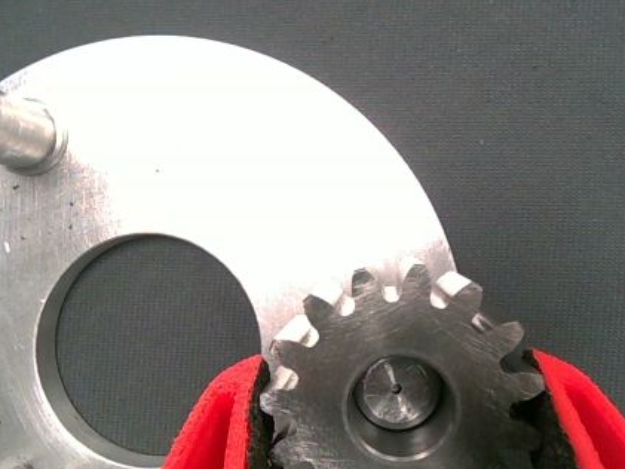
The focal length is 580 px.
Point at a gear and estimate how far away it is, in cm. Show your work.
Position in the image: (391, 394)
Edge pixels: (284, 330), (504, 466)
Size in pixels = √((504 − 284)² + (466 − 330)²) = 259 px
Real size ≈ 3.7 cm
Depth = focal length × real size ÷ size in pixels = 580 × 3.7 ÷ 259 = 8.3 cm
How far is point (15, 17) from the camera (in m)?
0.135
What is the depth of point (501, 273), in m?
0.124
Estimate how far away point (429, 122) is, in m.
0.127
